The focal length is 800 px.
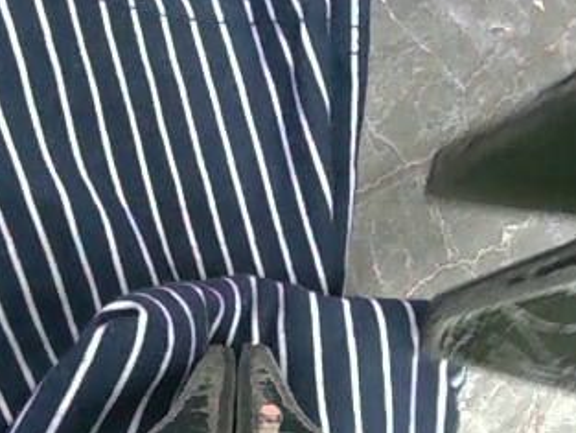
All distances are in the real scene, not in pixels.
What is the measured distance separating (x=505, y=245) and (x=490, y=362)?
0.09 meters

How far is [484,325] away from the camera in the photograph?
0.14 m

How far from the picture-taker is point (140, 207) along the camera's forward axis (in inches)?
6.70

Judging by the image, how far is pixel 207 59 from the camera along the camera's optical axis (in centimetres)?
18.0

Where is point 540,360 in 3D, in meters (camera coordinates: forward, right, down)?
(0.142, 0.044, 0.026)

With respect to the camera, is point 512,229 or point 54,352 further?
point 512,229

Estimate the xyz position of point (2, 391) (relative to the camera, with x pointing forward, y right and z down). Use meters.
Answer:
(0.151, -0.056, 0.034)

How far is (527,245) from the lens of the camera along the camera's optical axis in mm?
232

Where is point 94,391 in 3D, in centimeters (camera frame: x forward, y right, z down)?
(13.2, -3.3, 3.0)

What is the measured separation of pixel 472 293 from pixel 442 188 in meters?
0.05

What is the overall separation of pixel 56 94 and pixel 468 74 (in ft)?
0.39

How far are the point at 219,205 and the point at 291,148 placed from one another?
2.2 cm

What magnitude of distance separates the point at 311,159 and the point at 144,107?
0.04 metres

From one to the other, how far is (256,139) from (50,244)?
0.05 m

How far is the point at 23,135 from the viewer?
160 millimetres

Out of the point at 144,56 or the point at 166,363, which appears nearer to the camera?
the point at 166,363

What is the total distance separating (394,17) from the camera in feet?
0.71

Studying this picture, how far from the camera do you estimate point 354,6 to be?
190mm

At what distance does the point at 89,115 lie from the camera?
0.17 meters

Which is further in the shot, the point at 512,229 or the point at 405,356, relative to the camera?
the point at 512,229

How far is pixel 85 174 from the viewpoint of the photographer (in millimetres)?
165

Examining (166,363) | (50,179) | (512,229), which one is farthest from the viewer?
(512,229)

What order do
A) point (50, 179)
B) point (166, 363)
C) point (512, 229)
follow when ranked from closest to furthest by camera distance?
1. point (166, 363)
2. point (50, 179)
3. point (512, 229)
